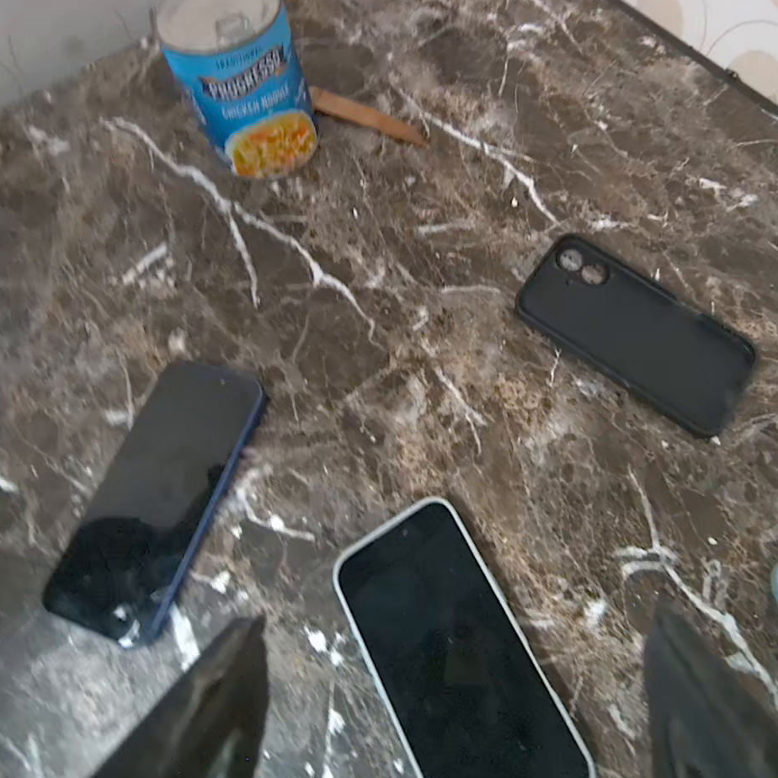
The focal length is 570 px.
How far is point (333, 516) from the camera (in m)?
0.33
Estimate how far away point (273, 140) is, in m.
0.41
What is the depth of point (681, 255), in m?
0.40
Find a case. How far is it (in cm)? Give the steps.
Location: (620, 322)
Edges: (536, 266), (740, 400)
Span in the image = sqrt((740 - 536)**2 + (400 - 266)**2) = 244 px
Physical span ~ 15.2 cm
Depth = focal length * physical span / span in the image = 570 * 15.2 / 244 = 35.5 cm
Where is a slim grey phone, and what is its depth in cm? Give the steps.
Location: (502, 761)
Edges: (393, 716), (526, 645)
Span in the image = sqrt((526 - 393)**2 + (716 - 645)**2) = 151 px
Physical span ~ 7.4 cm
Depth = focal length * physical span / span in the image = 570 * 7.4 / 151 = 27.9 cm
